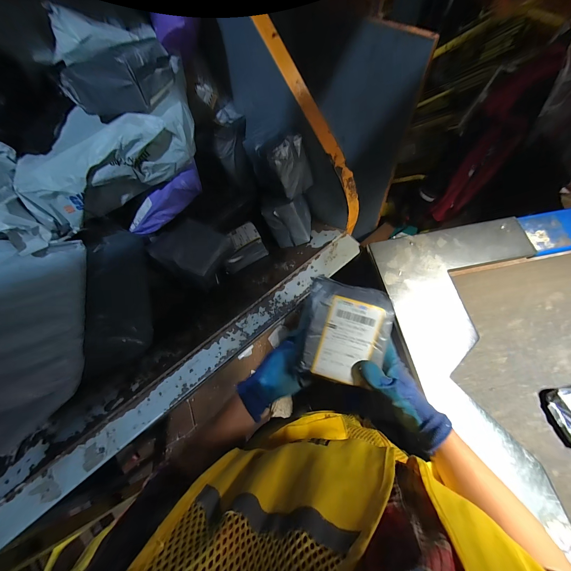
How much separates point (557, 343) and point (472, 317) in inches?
7.30

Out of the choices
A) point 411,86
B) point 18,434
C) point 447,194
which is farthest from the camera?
point 447,194

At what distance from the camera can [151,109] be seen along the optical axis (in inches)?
15.84

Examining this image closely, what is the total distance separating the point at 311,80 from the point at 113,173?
1489 mm

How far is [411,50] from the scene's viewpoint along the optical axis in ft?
3.16

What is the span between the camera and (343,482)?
0.24m

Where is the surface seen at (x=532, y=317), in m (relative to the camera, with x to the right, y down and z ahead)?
(0.558, 0.073, 0.594)

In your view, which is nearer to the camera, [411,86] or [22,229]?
[22,229]

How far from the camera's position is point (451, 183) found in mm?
1167

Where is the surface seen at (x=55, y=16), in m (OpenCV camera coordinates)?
(-0.368, -0.429, 0.420)

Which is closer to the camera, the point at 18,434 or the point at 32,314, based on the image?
the point at 18,434

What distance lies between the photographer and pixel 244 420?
420 mm

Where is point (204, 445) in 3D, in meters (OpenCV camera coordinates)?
(-0.117, 0.229, 0.378)

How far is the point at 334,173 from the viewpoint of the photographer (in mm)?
582

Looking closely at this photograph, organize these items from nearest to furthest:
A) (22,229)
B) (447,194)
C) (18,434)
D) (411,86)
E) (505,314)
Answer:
1. (18,434)
2. (22,229)
3. (505,314)
4. (411,86)
5. (447,194)

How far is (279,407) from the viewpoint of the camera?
1.21 m

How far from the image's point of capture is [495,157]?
1.00 meters

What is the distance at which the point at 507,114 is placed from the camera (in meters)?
0.92

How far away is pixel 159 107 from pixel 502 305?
793 mm

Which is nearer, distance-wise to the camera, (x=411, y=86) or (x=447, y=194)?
(x=411, y=86)

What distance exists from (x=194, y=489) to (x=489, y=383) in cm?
59.4

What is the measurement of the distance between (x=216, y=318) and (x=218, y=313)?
1.3 centimetres

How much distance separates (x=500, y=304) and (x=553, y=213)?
0.30 meters
